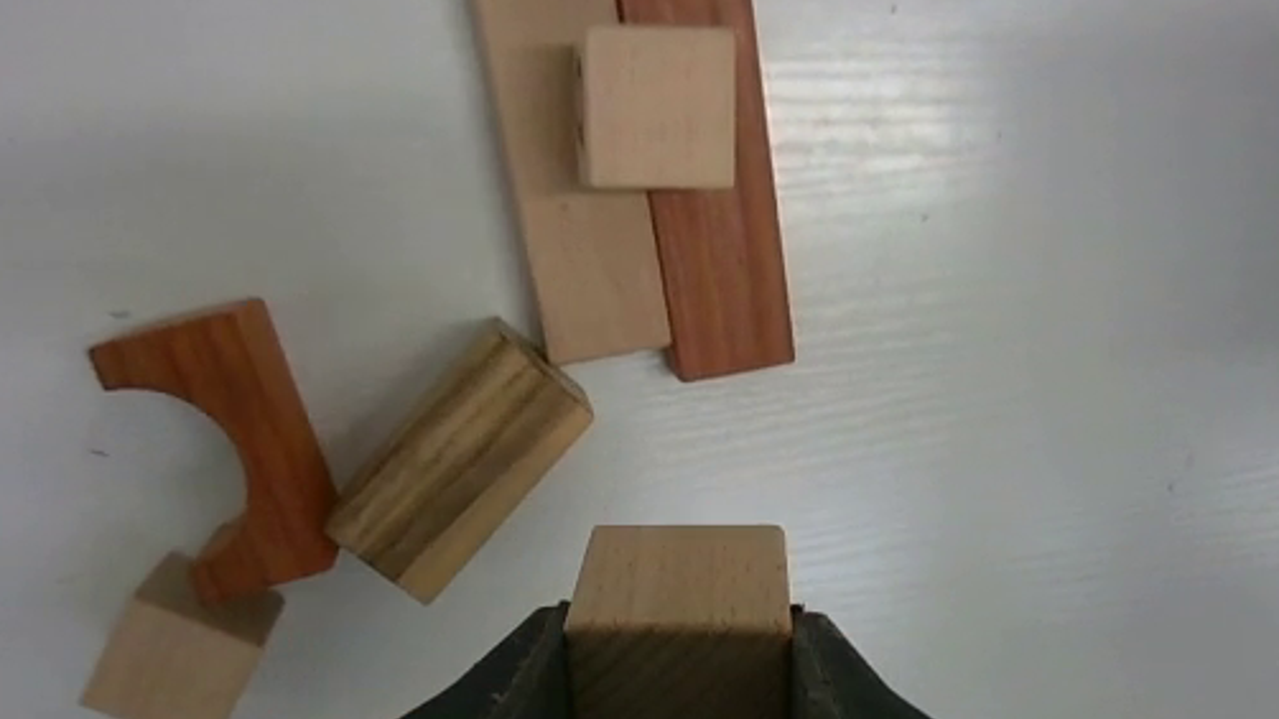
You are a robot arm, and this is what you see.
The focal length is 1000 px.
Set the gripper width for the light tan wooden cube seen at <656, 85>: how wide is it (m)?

Maybe 0.030 meters.

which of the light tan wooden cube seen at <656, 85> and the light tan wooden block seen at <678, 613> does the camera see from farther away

Looks like the light tan wooden cube.

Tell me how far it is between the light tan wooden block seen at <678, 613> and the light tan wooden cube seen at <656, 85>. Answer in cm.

My estimate is 11.5 centimeters.

